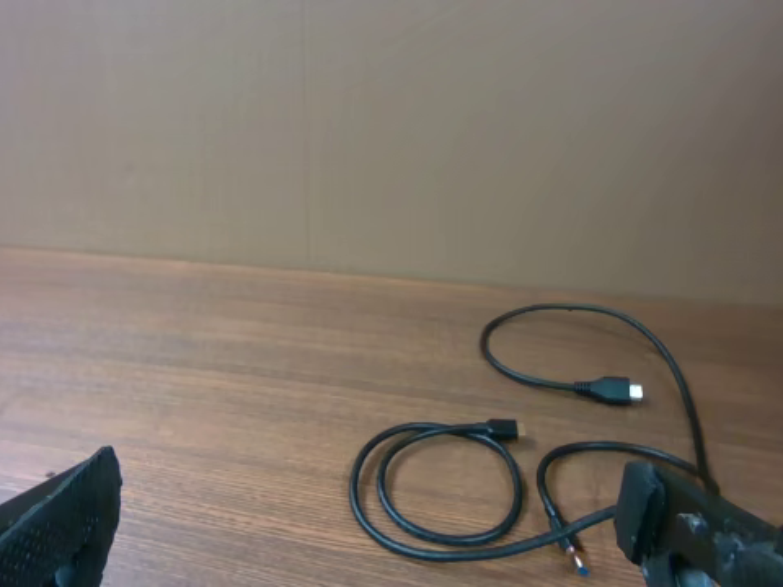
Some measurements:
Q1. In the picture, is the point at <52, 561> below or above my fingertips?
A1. In the picture, the point at <52, 561> is below the fingertips.

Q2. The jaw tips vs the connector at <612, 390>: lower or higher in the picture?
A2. The jaw tips are lower in the picture.

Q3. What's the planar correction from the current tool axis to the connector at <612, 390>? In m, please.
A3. Move the gripper 0.183 metres to the right and 0.171 metres down.

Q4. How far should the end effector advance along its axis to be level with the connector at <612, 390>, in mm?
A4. About 274 millimetres.

